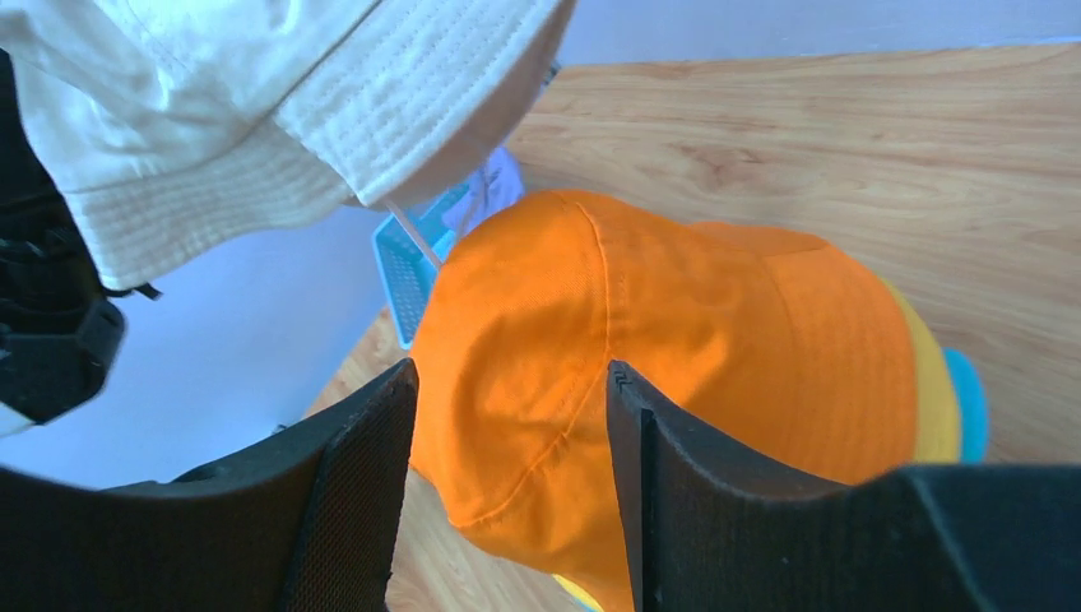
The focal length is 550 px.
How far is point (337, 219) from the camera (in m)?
0.815
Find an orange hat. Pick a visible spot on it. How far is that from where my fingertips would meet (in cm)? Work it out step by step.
Where the fingertips would meet: pixel (513, 375), depth ≈ 14.9 cm
Orange hat: pixel (756, 324), depth ≈ 20.0 cm
Forward = object depth − fingertip depth = 20.0 − 14.9 = 5.1 cm
Right of the fingertips ≈ 8.7 cm
Down from the fingertips ≈ -1.2 cm
Total distance = √(forward² + right² + down²) = √(5.1² + 8.7² + (-1.2)²) = 10.2 cm
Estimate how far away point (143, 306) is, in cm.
71.6
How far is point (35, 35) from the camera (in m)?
0.198
